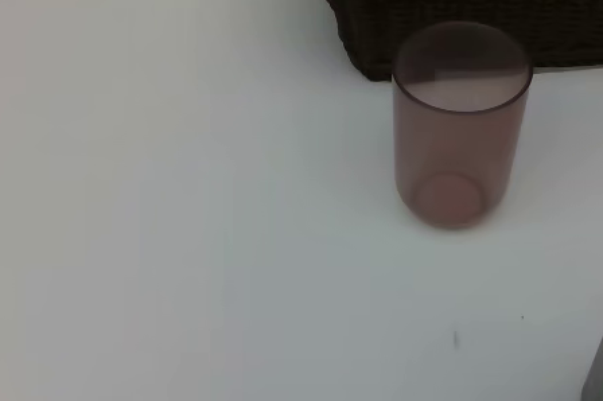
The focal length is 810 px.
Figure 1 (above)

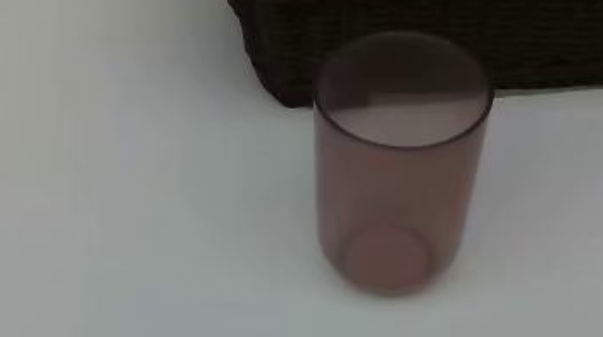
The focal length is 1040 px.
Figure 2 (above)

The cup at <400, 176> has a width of 61 mm.
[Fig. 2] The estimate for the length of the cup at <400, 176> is 106 mm.
